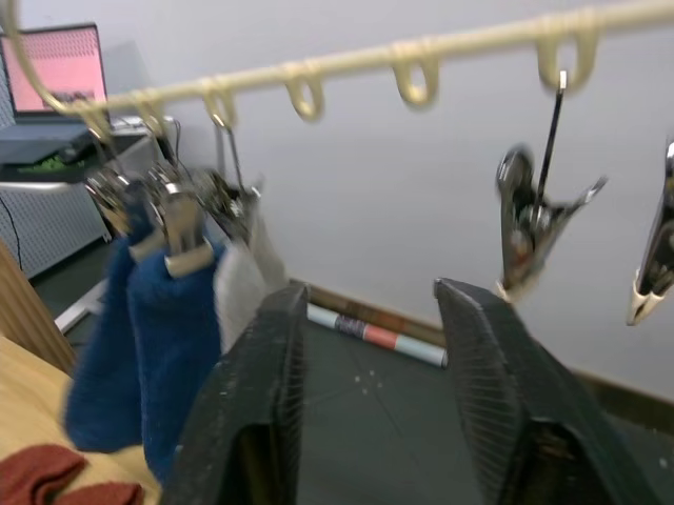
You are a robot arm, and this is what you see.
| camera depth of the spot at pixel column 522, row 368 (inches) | 2.6 |
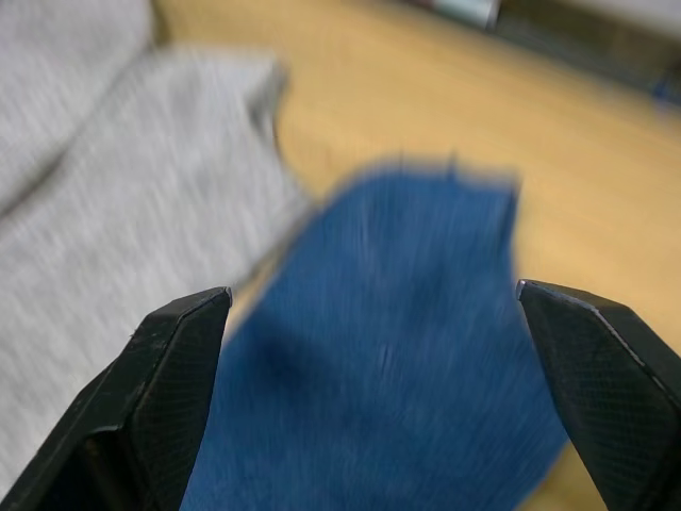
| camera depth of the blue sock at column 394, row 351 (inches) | 5.1 |
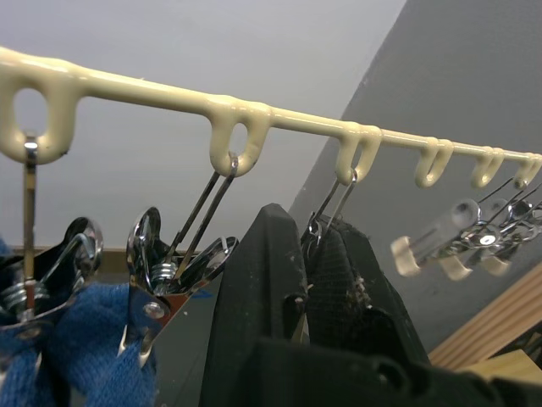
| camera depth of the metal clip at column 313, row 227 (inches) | 3.8 |
